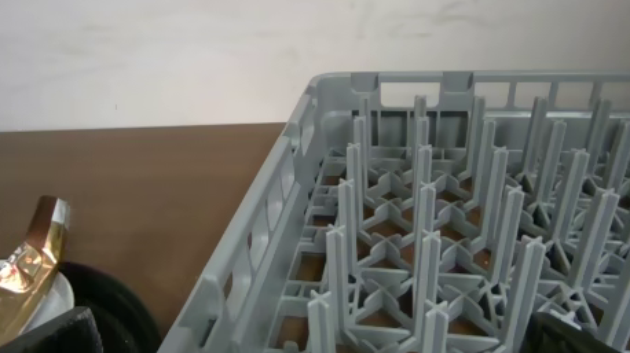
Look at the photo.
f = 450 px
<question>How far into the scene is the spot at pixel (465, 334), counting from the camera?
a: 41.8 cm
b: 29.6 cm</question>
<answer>b</answer>
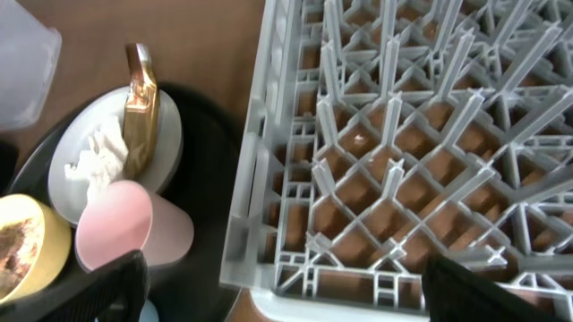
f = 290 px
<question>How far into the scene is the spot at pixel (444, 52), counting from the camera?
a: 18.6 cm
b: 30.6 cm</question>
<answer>b</answer>
